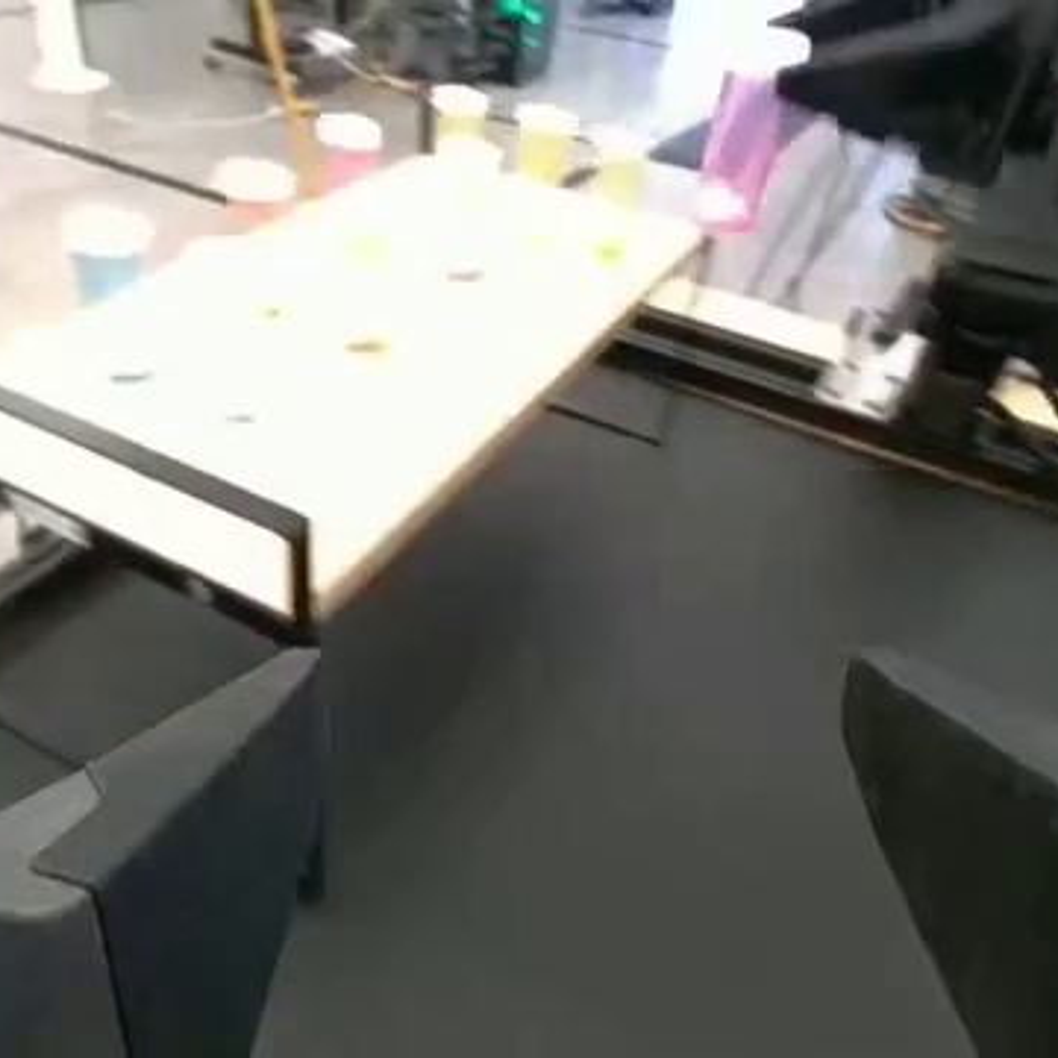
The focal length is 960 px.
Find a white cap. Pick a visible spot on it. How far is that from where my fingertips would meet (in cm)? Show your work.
Where the fingertips would meet: pixel (580, 704), depth ≈ 11.0 cm
White cap: pixel (254, 180), depth ≈ 40.4 cm
Forward = object depth - fingertip depth = 40.4 - 11.0 = 29.4 cm
Right of the fingertips ≈ -11.1 cm
Down from the fingertips ≈ -17.1 cm
Distance = sqrt(forward^2 + right^2 + down^2) = sqrt(29.4^2 + (-11.1)^2 + (-17.1)^2) = 35.8 cm
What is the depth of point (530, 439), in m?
0.648
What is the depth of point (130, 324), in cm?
36.4
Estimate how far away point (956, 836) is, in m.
0.084
